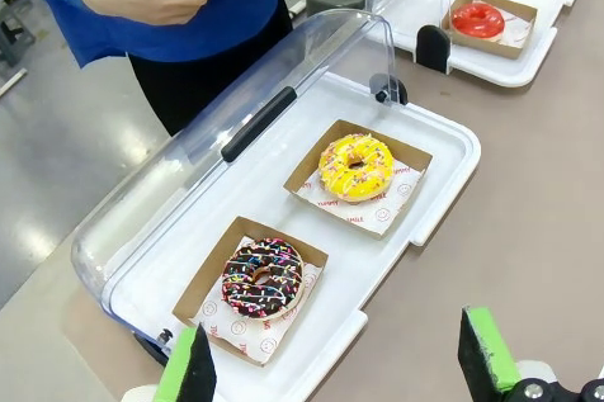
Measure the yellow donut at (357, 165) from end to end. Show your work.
True span ≈ 9.1 cm
Edges: (319, 168), (392, 168)
Span in pixels = 392 - 319 = 73 px
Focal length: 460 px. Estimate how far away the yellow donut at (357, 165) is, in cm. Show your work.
Depth = focal length × true span / span in pixels = 460 × 9.1 / 73 = 57.3 cm
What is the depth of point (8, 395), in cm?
138.0
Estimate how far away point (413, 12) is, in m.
0.752
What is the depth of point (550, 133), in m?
0.583
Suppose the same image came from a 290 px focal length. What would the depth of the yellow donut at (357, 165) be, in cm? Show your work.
Depth = focal length × true span / span in pixels = 290 × 9.1 / 73 = 36.2 cm
